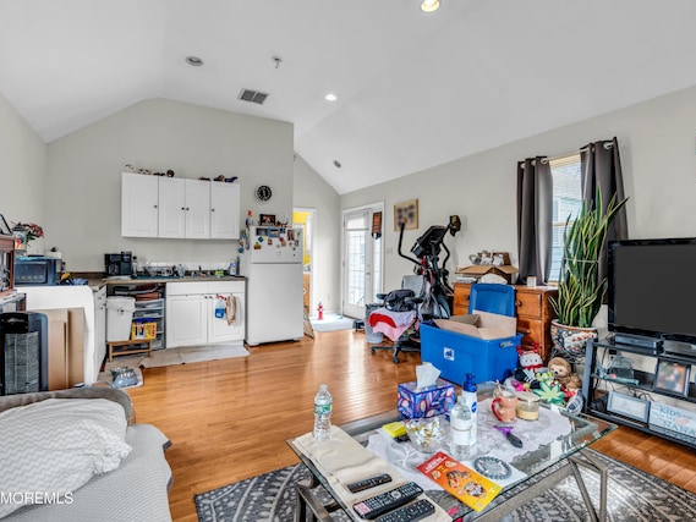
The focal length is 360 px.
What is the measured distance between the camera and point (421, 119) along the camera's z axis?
4162 millimetres

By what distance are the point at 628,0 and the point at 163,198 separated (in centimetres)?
453

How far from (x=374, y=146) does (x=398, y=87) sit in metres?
1.26

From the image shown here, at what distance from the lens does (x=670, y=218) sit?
2692 mm

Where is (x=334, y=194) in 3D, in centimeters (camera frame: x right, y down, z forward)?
(-26, -124, 683)

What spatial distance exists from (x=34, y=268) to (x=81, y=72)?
5.39 ft

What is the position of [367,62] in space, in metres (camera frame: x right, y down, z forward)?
(0.19, -1.93, 3.55)

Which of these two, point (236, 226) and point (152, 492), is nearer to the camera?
point (152, 492)

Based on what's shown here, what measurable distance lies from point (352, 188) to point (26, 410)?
561cm

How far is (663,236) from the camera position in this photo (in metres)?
2.72

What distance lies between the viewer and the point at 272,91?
420cm

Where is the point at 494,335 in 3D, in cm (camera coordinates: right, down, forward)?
(124, 63, 310)

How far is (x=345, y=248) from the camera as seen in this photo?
6754mm

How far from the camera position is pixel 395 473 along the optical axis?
1.23 m

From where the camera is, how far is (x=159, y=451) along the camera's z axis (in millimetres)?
1484

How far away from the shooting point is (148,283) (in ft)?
13.0

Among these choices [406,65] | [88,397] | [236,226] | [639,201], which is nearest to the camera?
[88,397]

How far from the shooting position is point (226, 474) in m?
1.91

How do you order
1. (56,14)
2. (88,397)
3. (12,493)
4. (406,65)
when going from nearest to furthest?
(12,493), (88,397), (56,14), (406,65)

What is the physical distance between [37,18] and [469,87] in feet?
10.9

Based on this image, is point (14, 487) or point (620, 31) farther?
point (620, 31)

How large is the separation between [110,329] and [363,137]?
386 centimetres
